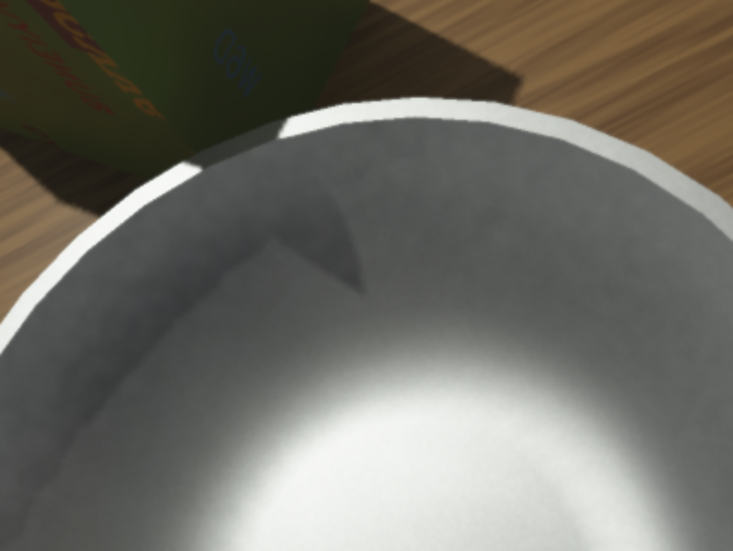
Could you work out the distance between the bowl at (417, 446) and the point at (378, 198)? 3.7 centimetres.
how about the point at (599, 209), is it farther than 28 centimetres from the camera No.
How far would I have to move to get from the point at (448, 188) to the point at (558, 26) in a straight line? 4.8 centimetres.
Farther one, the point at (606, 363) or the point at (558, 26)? The point at (558, 26).
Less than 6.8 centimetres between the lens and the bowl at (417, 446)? No.
